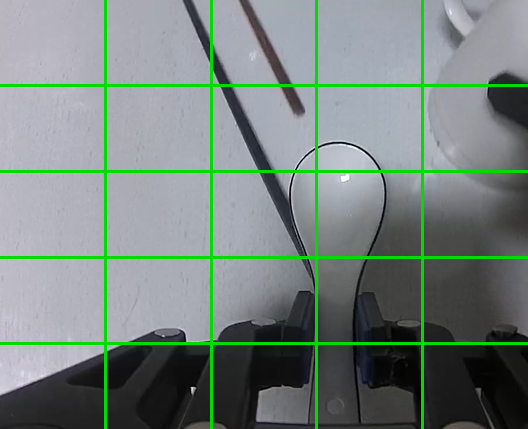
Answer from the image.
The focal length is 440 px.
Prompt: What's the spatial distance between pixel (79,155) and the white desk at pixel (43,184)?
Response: 0.9 inches

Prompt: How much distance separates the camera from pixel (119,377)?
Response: 3.4 inches

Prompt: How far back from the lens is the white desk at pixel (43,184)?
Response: 7.9 inches

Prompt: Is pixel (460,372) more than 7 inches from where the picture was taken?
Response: no

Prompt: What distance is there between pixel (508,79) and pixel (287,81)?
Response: 4.6 inches

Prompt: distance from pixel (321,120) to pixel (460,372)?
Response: 6.8 inches

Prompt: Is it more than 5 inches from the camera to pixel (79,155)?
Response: yes

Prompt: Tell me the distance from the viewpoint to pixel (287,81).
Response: 9.1 inches

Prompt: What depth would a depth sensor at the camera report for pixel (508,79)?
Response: 6.1 inches

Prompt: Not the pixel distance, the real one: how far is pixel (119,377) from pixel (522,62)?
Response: 7.0 inches

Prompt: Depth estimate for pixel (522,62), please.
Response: 5.9 inches

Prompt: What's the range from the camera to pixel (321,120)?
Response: 9.0 inches

